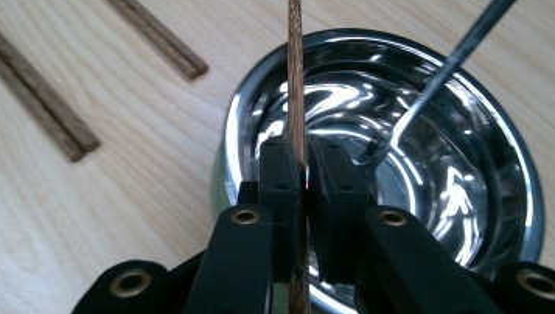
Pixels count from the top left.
The direct distance between the steel bowl at <502, 201> and the metal utensil at <446, 64> works out to 6.9 centimeters.
For the steel bowl at <502, 201> versus the wooden chopstick at <294, 53>, the deeper object is the steel bowl.
Seen from the camera, the metal utensil at <446, 64> lies at a depth of 16.5 centimeters.
In this image, the depth of point <176, 198> is roughly 16.9 centimeters.
From the lens, point <363, 31> is about 16.7 centimeters away.
Relative to the camera, point <506, 151> sits at a depth of 15.6 centimeters.
From the lens, point <218, 209> is about 16.9 centimeters away.
